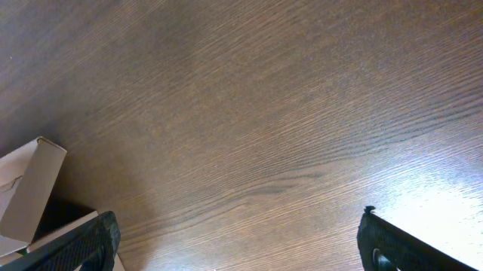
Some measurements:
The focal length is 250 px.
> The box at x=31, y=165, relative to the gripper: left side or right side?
left
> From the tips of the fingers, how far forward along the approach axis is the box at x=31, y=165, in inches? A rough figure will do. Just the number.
8
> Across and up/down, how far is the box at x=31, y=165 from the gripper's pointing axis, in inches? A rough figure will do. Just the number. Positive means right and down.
[-10, 4]
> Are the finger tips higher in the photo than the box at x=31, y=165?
no
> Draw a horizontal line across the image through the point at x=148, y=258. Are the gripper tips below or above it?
above
